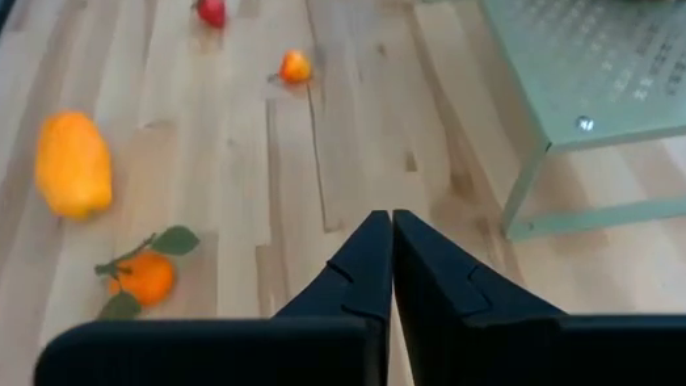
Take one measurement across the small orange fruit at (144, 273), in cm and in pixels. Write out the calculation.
True span ~ 3.4 cm
Edge pixels: (136, 296), (153, 251)
Span in the image = sqrt((153 - 136)**2 + (296 - 251)**2) = 48 px
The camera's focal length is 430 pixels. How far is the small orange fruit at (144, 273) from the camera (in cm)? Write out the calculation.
Depth = focal length * true span / span in the image = 430 * 3.4 / 48 = 30.5 cm
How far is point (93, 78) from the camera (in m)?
0.46
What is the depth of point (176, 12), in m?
0.51
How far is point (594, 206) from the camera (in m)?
0.35
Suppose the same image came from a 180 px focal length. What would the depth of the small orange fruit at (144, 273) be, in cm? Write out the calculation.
Depth = focal length * true span / span in the image = 180 * 3.4 / 48 = 12.8 cm
